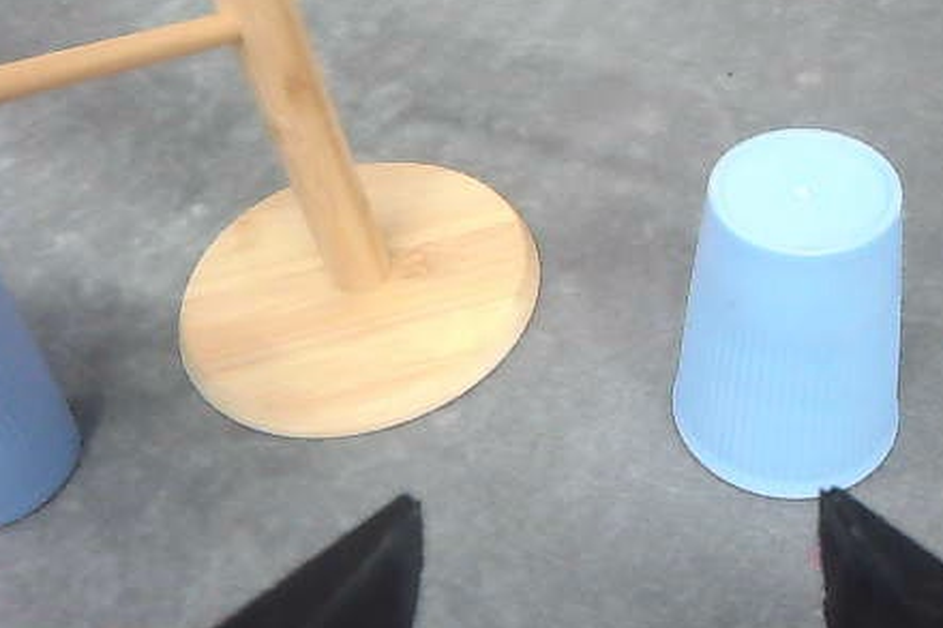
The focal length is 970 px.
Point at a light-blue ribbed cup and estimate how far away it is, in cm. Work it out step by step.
Position in the image: (785, 386)
Opposite edges: (782, 496), (794, 130)
Apparent span = √((794 - 782)² + (496 - 130)²) = 366 px
Actual span ≈ 12.4 cm
Depth = focal length × actual span / apparent span = 970 × 12.4 / 366 = 32.9 cm
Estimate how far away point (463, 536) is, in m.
0.34
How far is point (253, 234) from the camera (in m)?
0.43
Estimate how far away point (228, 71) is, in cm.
53.8
